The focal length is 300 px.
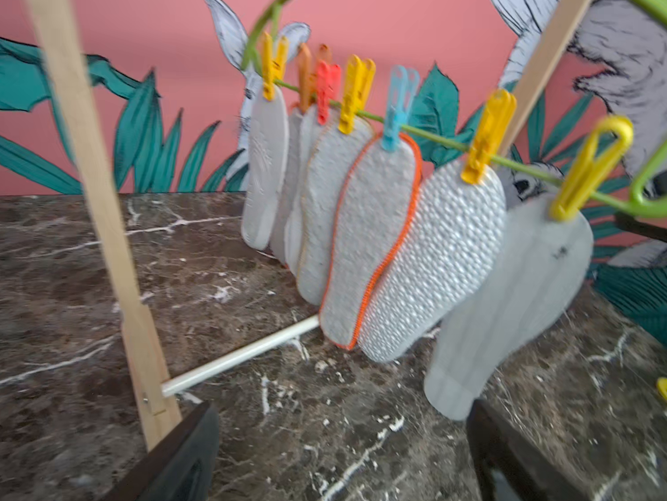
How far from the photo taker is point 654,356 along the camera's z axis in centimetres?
49.8

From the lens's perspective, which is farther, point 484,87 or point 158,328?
point 484,87

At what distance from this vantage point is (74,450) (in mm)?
260

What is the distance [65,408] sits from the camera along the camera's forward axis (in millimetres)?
280

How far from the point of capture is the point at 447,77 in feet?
2.222

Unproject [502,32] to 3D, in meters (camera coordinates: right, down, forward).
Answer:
(0.387, -0.464, 0.668)

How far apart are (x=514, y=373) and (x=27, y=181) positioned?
78.1 cm

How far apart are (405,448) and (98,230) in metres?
0.323

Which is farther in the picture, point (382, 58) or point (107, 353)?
point (382, 58)

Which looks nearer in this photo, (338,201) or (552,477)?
(552,477)

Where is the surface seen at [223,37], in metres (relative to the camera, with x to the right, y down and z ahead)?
(-0.173, -0.315, 0.473)

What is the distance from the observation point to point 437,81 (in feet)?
2.200

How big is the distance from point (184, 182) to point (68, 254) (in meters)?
0.227

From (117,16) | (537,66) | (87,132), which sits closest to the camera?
(87,132)

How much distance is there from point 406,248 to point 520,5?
0.707 meters

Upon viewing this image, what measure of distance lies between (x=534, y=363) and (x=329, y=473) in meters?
0.336

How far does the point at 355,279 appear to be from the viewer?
309mm

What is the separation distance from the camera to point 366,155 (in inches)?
10.07

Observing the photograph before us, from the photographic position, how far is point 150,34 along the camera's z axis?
0.436 m

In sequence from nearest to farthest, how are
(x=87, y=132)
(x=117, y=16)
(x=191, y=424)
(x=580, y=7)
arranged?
(x=191, y=424) < (x=87, y=132) < (x=580, y=7) < (x=117, y=16)

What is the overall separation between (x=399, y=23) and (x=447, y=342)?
0.562m

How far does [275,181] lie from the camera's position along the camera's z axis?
0.365 m

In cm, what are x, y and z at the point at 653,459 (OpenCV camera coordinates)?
(39.3, 23.9, 36.3)
